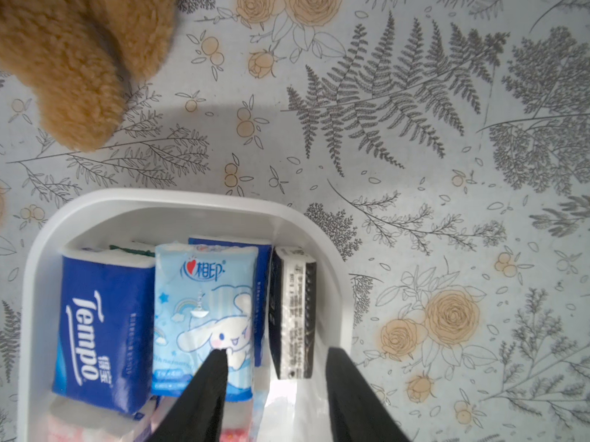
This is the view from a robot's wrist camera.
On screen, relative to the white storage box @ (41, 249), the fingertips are lower.
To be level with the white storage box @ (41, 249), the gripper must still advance 3.9 centimetres.
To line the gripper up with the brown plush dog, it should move 11.2 centimetres left and 9.8 centimetres up.
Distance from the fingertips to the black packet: 3.9 centimetres.
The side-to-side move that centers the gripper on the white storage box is 11.7 centimetres left.
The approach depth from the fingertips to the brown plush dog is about 9.0 centimetres.
